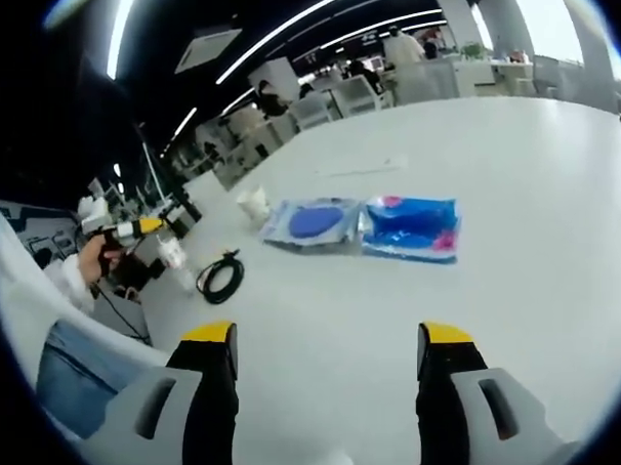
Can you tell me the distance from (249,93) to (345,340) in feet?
18.43

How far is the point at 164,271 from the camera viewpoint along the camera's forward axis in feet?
2.01

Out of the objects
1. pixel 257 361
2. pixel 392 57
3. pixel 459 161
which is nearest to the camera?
pixel 257 361

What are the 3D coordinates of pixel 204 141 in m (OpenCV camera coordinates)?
(-2.649, -2.216, 4.575)

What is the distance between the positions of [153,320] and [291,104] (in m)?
3.13

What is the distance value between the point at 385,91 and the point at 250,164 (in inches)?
133.97

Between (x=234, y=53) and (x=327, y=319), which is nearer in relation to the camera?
(x=327, y=319)

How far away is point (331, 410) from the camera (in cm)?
15.3

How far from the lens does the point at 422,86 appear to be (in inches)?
42.53

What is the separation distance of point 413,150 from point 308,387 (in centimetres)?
49.7

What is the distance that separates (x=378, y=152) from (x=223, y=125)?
5282mm

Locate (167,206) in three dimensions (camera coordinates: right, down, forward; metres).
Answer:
(-0.521, -0.092, 0.662)

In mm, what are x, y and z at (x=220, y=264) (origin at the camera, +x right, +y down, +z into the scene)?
(-190, 69, 430)

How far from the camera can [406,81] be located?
1140 mm

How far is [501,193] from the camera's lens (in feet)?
0.74

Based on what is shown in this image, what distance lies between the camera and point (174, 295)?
45.8 cm

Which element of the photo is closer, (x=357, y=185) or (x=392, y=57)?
(x=357, y=185)

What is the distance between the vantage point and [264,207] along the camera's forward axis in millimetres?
455

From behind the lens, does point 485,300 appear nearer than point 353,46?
Yes

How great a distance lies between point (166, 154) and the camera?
4.20 m

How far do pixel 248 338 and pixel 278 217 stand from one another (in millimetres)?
253

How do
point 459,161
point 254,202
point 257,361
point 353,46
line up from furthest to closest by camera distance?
point 353,46 > point 254,202 > point 459,161 > point 257,361

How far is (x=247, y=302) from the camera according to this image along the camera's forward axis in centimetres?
32.1
